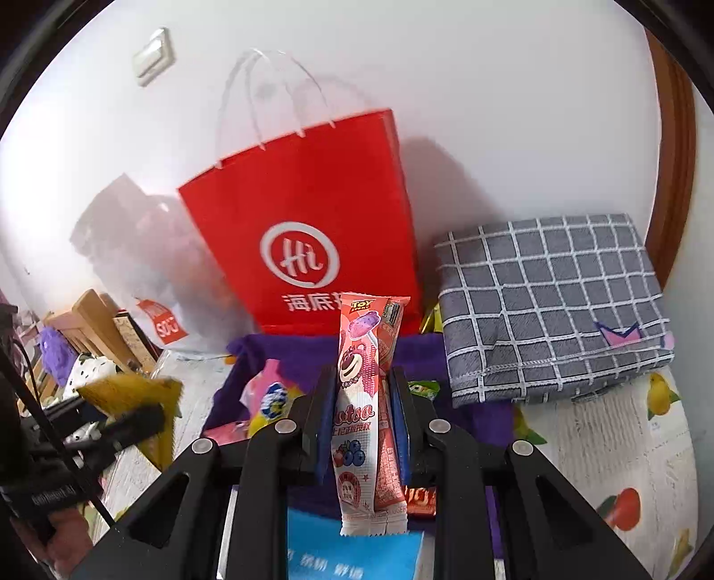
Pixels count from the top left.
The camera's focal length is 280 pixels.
1. Given point (352, 225) and point (164, 340), return the one closer to the camera.
point (352, 225)
2. Would you say point (137, 344) or point (315, 167) is farther from the camera?
point (137, 344)
3. Hey, which is nearer the camera, point (416, 223) or point (272, 449)?
point (272, 449)
4. Need depth of point (534, 148) from the camera. Measure in mm.
266 mm
